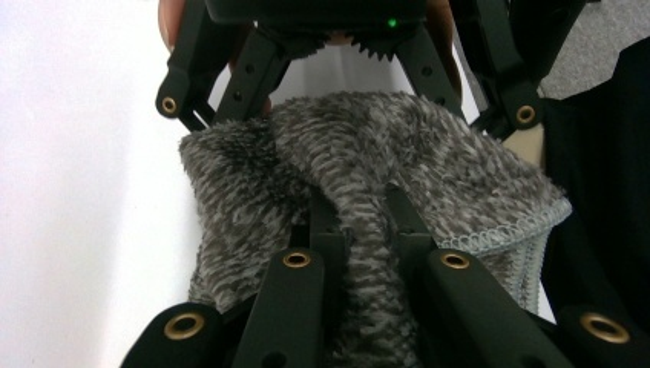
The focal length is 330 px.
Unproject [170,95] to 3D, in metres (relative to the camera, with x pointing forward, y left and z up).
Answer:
(0.124, 0.058, 0.033)

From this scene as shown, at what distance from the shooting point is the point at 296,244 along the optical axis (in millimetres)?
84

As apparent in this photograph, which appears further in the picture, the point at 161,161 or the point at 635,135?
the point at 635,135

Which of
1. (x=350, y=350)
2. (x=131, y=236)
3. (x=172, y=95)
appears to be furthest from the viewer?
(x=131, y=236)

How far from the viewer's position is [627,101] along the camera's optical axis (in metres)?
0.237

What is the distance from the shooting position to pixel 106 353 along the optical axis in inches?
5.58

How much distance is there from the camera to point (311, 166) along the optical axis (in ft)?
0.292

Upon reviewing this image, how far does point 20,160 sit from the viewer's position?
18.3 cm

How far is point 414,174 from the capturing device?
0.311ft

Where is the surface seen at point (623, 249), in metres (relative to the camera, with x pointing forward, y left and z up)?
(0.205, -0.185, -0.040)

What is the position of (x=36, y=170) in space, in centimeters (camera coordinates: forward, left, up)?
(17.9, 15.7, 0.7)

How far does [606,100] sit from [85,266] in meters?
0.363

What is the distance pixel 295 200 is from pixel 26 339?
15.0 centimetres

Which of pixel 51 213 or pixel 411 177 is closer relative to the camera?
pixel 411 177

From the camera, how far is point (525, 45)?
0.349 metres

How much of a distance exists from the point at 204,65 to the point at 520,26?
33.5 centimetres

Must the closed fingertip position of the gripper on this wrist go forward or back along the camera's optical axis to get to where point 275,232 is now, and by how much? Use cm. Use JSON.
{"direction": "back", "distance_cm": 2.5}

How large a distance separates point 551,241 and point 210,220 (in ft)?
0.801

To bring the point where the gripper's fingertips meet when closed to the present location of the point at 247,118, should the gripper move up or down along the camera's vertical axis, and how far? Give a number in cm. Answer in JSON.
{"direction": "up", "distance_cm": 3.0}

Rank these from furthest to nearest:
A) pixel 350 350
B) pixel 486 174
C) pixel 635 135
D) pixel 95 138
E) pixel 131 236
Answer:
pixel 635 135 → pixel 95 138 → pixel 131 236 → pixel 486 174 → pixel 350 350

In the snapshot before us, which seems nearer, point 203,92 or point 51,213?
point 203,92

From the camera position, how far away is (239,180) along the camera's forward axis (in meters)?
0.095

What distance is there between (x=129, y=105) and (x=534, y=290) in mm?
213

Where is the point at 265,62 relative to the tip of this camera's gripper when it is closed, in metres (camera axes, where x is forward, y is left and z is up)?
(0.007, 0.031, 0.052)

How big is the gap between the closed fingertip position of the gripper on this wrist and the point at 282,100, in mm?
96

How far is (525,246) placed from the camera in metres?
0.092

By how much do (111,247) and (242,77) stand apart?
10.8 centimetres
